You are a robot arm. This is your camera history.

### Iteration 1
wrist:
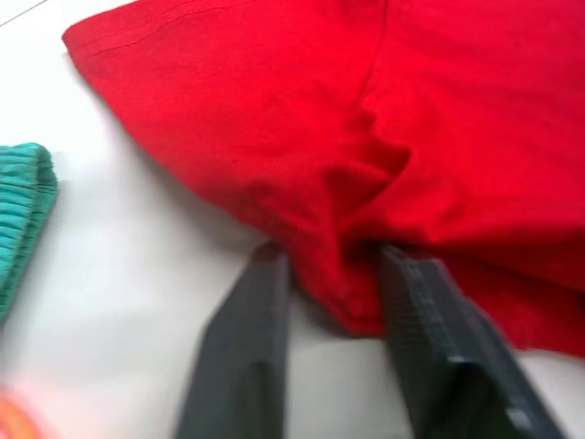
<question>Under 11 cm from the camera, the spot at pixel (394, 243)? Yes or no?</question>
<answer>yes</answer>
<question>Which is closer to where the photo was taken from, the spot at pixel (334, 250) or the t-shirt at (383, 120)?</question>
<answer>the spot at pixel (334, 250)</answer>

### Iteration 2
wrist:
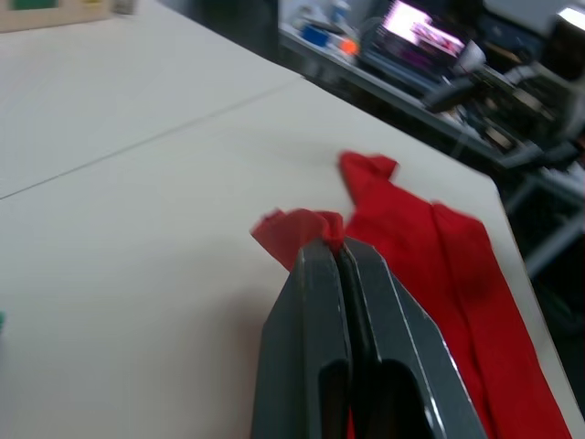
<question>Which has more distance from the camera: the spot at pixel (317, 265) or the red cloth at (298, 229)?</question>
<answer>the red cloth at (298, 229)</answer>
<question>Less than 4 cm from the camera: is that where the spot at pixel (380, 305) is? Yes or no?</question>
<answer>no</answer>
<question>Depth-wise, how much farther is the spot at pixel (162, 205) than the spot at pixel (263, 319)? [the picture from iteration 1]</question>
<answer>around 4.9 cm</answer>
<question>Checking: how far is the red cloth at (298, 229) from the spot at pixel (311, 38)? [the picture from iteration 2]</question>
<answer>around 108.5 cm</answer>
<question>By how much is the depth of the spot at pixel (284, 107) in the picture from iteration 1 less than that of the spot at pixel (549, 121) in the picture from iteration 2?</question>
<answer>15.4 cm</answer>
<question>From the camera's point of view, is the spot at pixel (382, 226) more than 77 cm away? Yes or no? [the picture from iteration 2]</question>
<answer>no</answer>
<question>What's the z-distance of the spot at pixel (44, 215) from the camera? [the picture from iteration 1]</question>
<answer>around 10.5 cm</answer>
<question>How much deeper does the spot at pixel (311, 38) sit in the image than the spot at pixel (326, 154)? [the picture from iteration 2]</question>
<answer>around 62.7 cm</answer>
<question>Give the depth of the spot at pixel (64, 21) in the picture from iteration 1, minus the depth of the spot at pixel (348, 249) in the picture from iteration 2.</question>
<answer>8.7 cm</answer>
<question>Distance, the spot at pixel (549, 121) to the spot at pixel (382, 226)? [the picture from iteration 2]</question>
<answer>around 15.2 cm</answer>
